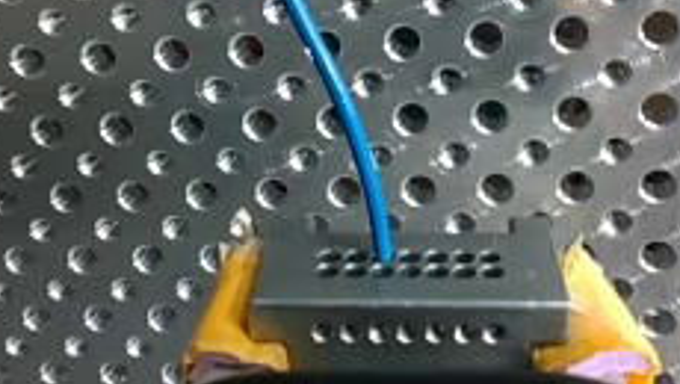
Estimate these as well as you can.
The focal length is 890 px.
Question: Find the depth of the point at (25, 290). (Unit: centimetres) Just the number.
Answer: 27.5

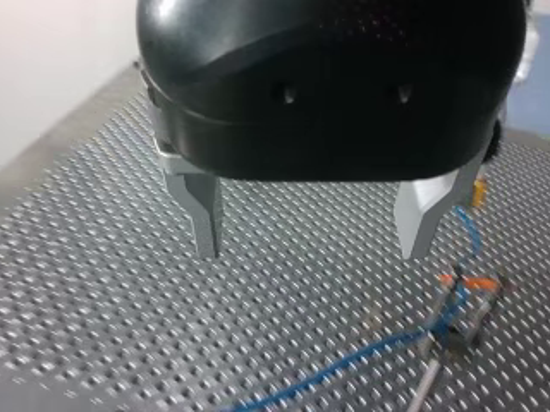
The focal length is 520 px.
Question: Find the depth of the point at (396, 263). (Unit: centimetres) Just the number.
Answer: 54.9

